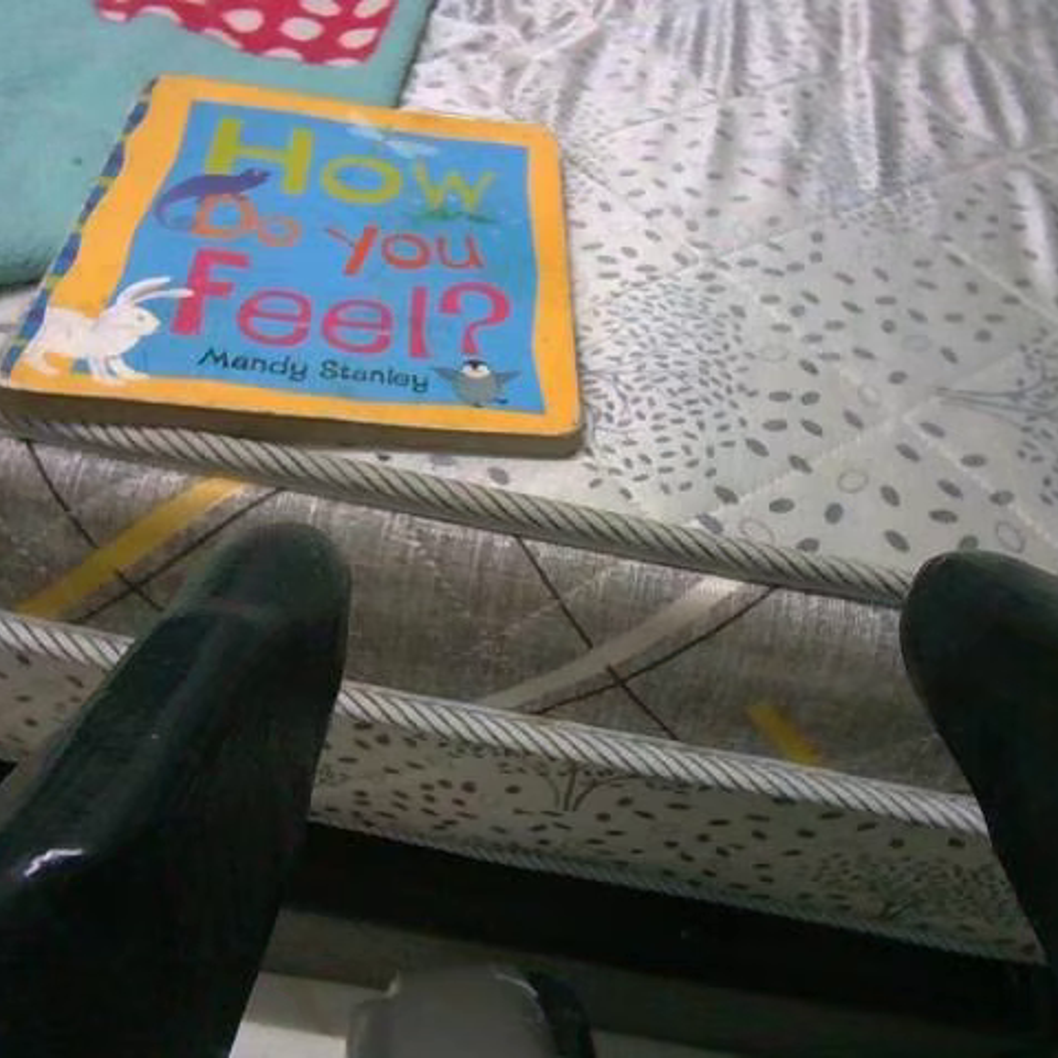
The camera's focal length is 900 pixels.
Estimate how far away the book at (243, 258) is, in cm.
30.7
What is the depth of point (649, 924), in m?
0.408
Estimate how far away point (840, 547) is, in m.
0.274
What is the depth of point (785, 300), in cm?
34.7
